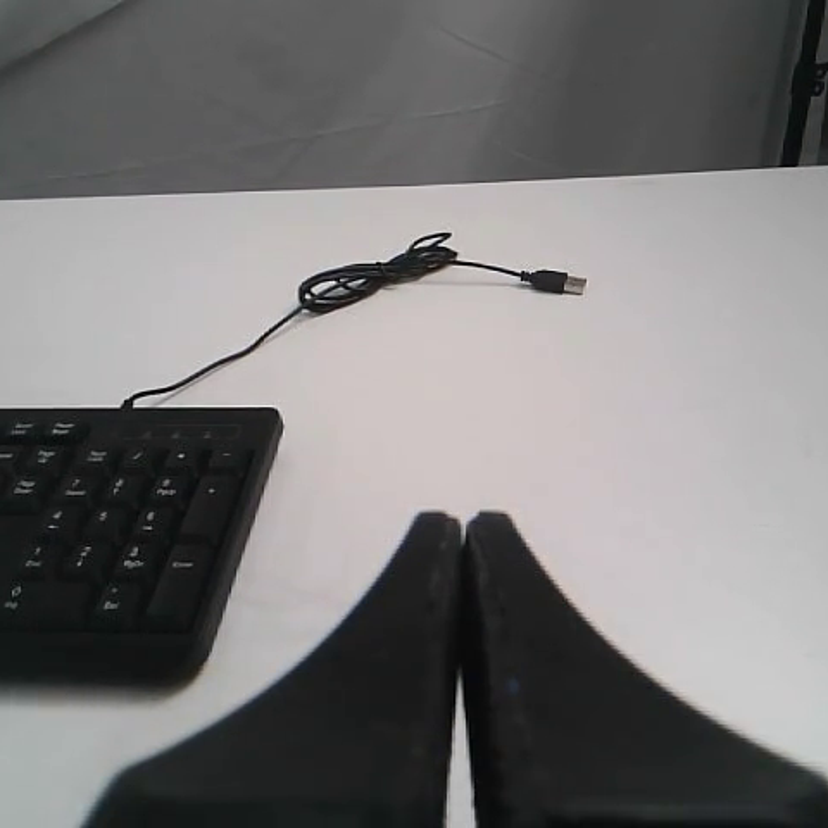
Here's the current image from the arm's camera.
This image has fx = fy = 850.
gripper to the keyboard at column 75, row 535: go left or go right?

Left.

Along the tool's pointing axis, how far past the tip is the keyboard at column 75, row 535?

Approx. 17.7cm.

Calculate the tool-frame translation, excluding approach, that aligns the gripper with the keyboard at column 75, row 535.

Left 13.8cm / down 9.1cm.

